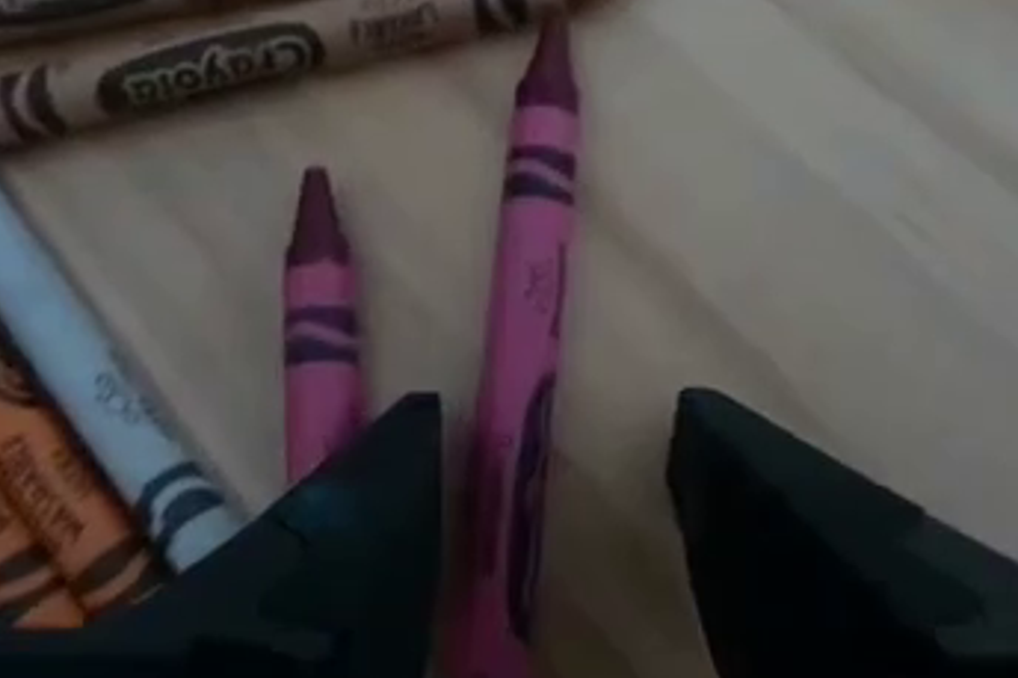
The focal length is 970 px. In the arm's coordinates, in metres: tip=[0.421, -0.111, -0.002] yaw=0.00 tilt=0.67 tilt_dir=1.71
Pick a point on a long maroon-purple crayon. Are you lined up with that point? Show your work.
Long maroon-purple crayon: at (522, 368)
Going straight down, the gripper lands at: (566, 428)
Gap right in the image ≈ -0.004 m
Gap up in the image ≈ 0.006 m
Image right, in the arm's axes = (cos(yaw), sin(yaw)) = (cos(0.00), sin(0.00)) = (1.000, 0.000)
Image up, in the arm's axes = (-sin(yaw), cos(yaw)) = (0.000, 1.000)
Move = gap right * image right + gap up * image up = -0.004 * (1.000, 0.000) + 0.006 * (0.000, 1.000) = (-0.004, 0.006) m
New position = tip + move = (0.421, -0.111) + (-0.004, 0.006) = (0.417, -0.105) m
Length of the move = sqrt((-0.004)^2 + 0.006^2) = 0.007 m
Lined up (within 0.02 m)? 0.007 < 0.02, so yes
